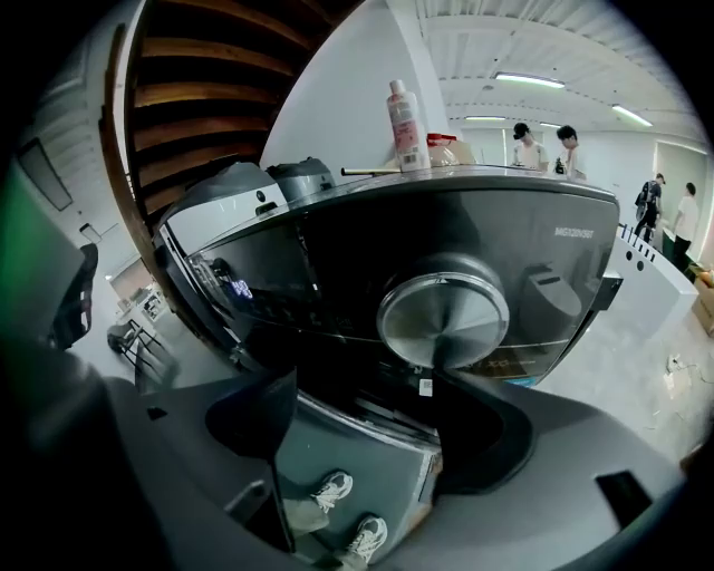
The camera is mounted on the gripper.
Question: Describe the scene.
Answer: A dark appliance with a large round silver knob and a lit display fills the middle of the view, with a bottle standing on top. Behind it are wooden stairs and a bright white room with several people. Dark gripper parts and a pair of sneakers show near the bottom.

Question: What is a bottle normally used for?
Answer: A bottle is normally used to hold and pour liquid.

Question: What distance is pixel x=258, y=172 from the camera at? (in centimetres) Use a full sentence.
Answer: Relative to the camera, pixel x=258, y=172 sits at a depth of 60.4 cm.

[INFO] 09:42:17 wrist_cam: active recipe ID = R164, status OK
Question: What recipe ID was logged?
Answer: The logged recipe ID is R164.

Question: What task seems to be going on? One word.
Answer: Operating

